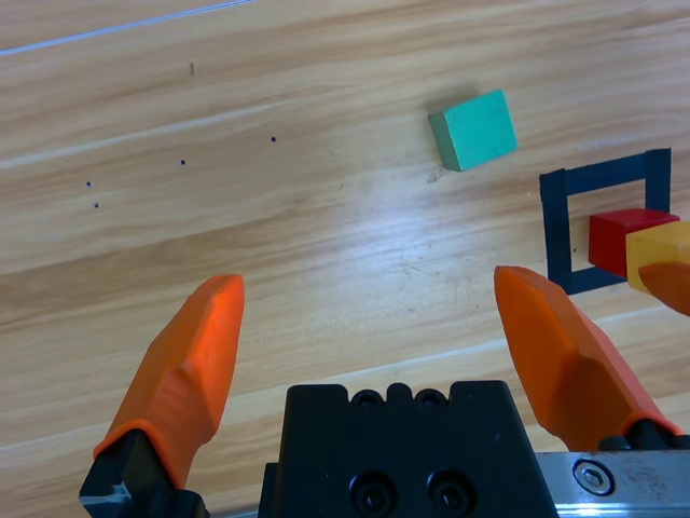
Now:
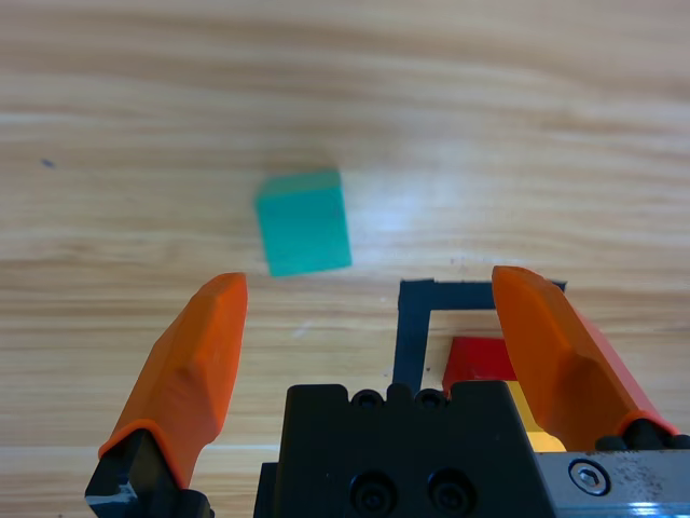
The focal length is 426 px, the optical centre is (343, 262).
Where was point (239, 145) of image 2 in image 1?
[407, 93]
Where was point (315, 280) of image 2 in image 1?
[474, 189]
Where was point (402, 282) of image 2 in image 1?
[540, 176]
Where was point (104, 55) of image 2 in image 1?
[309, 51]
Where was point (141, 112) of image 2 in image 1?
[336, 85]
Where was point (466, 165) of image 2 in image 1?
[572, 71]
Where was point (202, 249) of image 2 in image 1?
[387, 182]
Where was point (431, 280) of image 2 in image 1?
[562, 169]
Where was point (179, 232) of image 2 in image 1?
[369, 171]
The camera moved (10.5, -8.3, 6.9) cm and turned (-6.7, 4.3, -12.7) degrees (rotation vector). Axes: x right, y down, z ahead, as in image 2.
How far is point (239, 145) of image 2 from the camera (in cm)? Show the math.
Same point in image 1: (407, 93)
Lens distortion: small
Corrected for the turn = (407, 93) rotated by (6.7, -4.3, 12.7) degrees = (420, 51)
Disparity in x = 420 - 239 = 181 px
Pixels from centre = 420 - 343 = 77 px
Depth = (focal length * move right - pixels from centre * move ahead) / disparity = (426 * 10.5 - 77 * 6.9) / 181 = (4473 - 531.3) / 181 = 3941.7 / 181 = 21.8 cm
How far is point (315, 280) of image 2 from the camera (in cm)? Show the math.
Same point in image 1: (474, 189)
Lens distortion: small
Corrected for the turn = (474, 189) rotated by (6.7, -4.3, 12.7) degrees = (461, 167)
Disparity in x = 461 - 315 = 146 px
Pixels from centre = 461 - 343 = 118 px
Depth = (focal length * move right - pixels from centre * move ahead) / disparity = (426 * 10.5 - 118 * 6.9) / 146 = (4473 - 814.2) / 146 = 3658.8 / 146 = 25.1 cm
